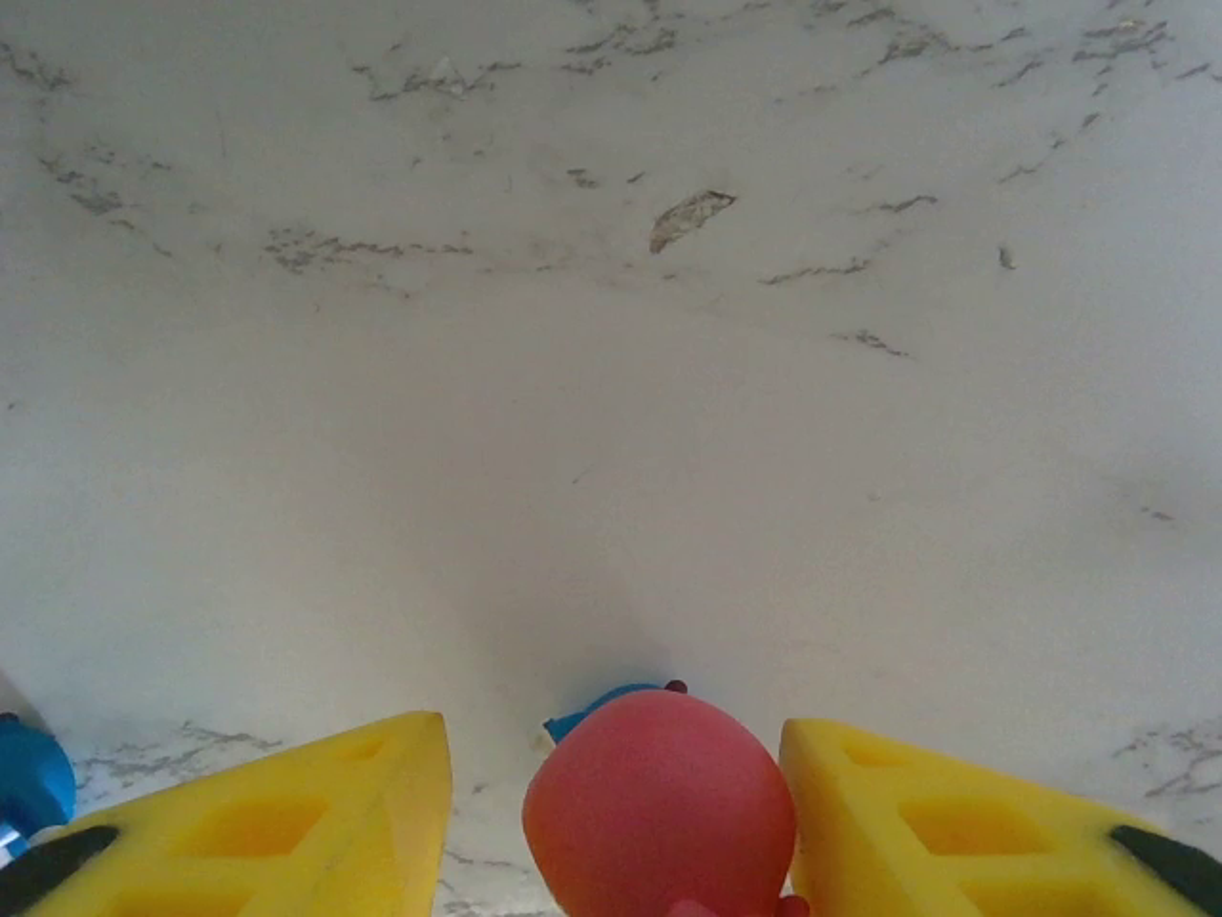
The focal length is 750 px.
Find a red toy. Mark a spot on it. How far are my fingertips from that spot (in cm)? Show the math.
Where the fingertips would meet: at (615, 754), depth ≈ 9.3 cm
Red toy: at (659, 803), depth ≈ 7.3 cm
Ahead = object depth − fingertip depth = 7.3 − 9.3 = -2.0 cm
Right of the fingertips ≈ 0.4 cm
Down from the fingertips ≈ -0.3 cm
Straight-line distance = √(ahead² + right² + down²) = √((-2.0)² + 0.4² + (-0.3)²) = 2.1 cm
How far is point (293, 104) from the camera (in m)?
0.11
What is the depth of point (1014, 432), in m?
0.11
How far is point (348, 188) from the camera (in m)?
0.11
